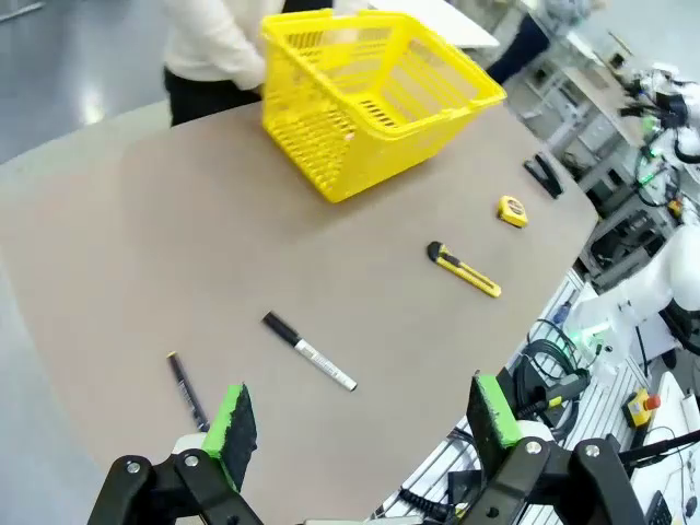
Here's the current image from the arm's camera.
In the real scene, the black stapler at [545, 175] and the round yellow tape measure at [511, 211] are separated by 9.5 in, point to point.
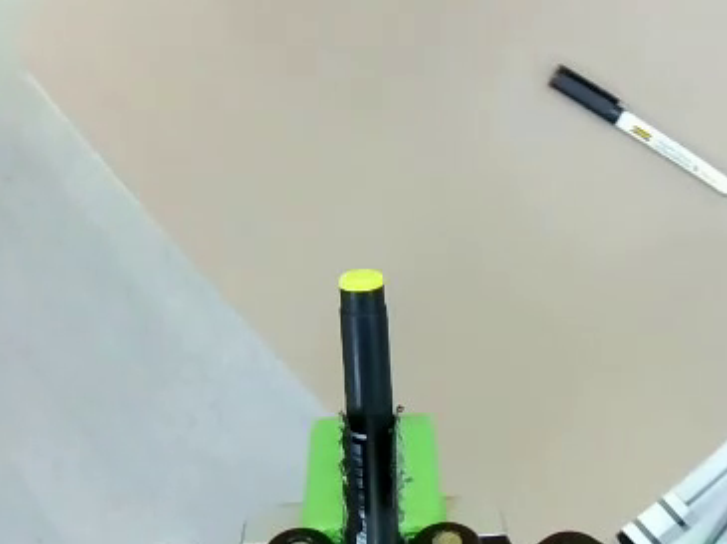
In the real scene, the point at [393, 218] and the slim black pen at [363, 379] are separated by 13.1 in, point to point.
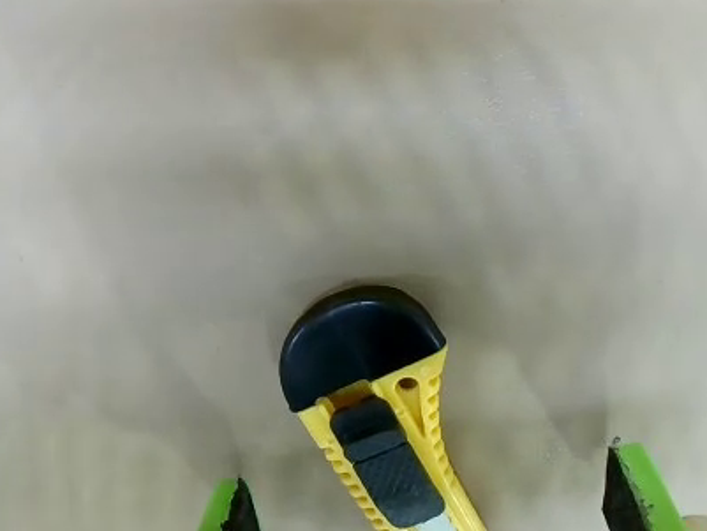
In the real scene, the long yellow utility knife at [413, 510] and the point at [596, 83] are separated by 4.1 in, point to point.
